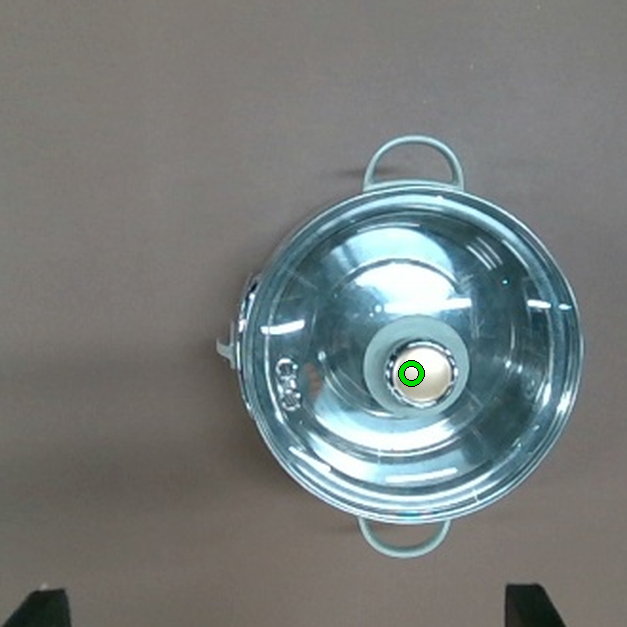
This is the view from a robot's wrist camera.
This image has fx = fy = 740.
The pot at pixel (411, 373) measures 24.3 centimeters across.
